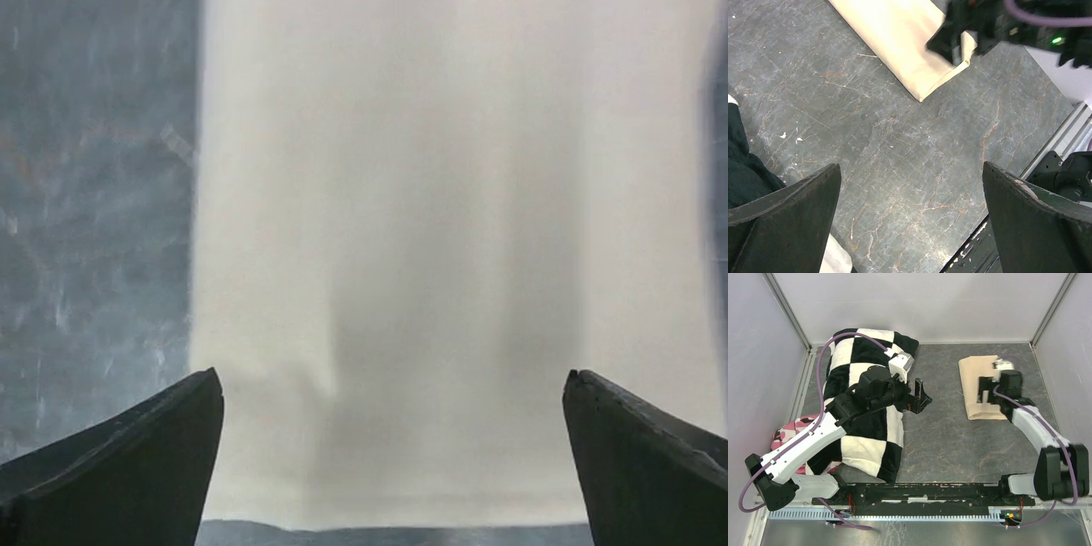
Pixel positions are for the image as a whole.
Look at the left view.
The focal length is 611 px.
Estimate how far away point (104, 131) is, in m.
0.256
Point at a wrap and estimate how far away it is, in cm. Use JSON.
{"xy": [452, 227], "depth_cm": 25.3}
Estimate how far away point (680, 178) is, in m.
0.252
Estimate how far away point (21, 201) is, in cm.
25.6
